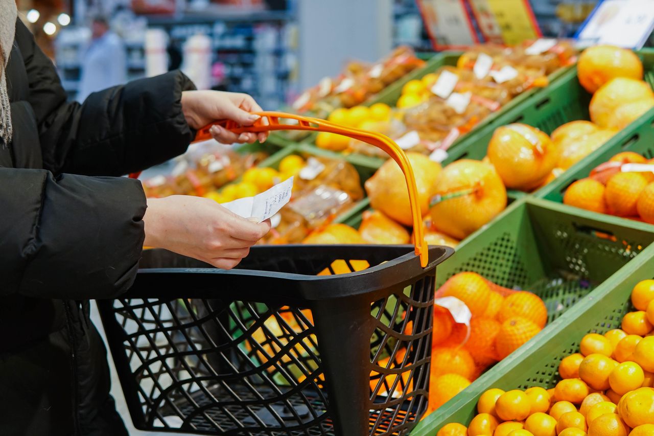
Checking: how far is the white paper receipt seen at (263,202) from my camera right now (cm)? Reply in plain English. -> 109.2 cm or so.
